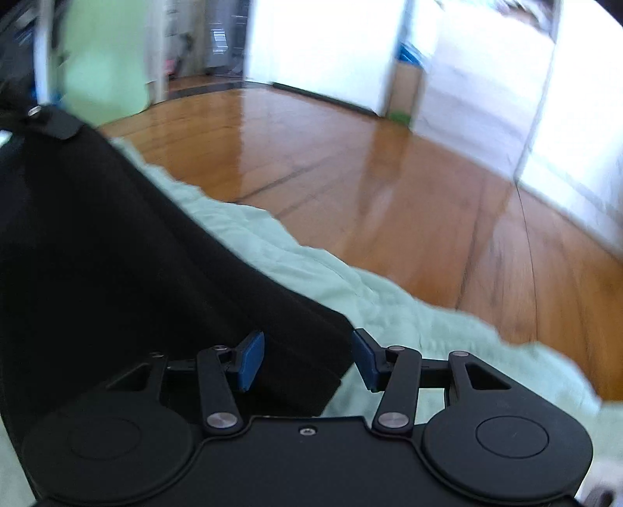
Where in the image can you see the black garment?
[117,254]

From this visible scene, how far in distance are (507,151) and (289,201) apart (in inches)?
35.37

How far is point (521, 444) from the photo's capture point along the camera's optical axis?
3.9 centimetres

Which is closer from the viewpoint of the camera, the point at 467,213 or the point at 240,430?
the point at 240,430

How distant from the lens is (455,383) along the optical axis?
69mm

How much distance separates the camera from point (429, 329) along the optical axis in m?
0.264

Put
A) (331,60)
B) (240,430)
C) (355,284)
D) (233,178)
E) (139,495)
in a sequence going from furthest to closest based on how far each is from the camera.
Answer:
(331,60)
(233,178)
(355,284)
(240,430)
(139,495)

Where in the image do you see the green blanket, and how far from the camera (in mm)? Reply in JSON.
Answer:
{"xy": [351, 289], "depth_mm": 286}

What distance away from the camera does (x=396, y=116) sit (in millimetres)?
1080

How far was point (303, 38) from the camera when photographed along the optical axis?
113.6 centimetres

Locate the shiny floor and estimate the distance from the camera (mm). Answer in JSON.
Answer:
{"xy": [389, 187], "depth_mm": 555}

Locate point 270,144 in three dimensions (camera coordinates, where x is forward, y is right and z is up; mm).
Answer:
(646, -83, 296)

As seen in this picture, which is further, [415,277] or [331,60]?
[331,60]

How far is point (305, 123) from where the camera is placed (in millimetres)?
843

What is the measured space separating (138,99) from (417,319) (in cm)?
113.1

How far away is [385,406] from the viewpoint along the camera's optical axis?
6.1 centimetres

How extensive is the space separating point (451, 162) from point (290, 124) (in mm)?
524

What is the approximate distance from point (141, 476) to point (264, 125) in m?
0.869

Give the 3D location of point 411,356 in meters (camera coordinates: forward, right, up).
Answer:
(0.090, 0.035, -0.029)

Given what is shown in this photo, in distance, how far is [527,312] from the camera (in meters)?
0.344
